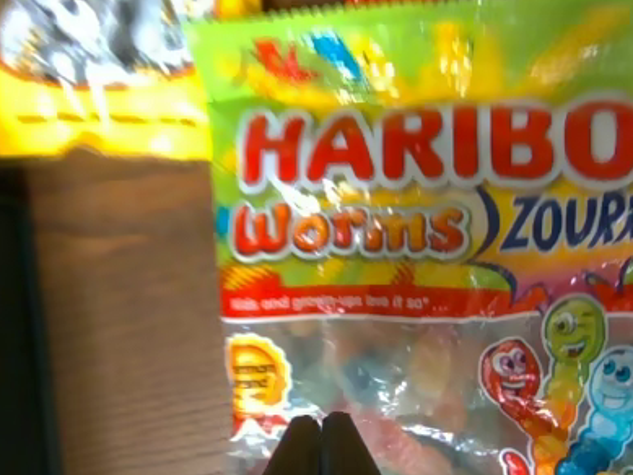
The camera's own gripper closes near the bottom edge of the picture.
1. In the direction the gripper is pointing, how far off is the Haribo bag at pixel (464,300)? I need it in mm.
~53 mm
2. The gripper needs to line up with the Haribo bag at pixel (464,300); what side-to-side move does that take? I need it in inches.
1.6 in to the right
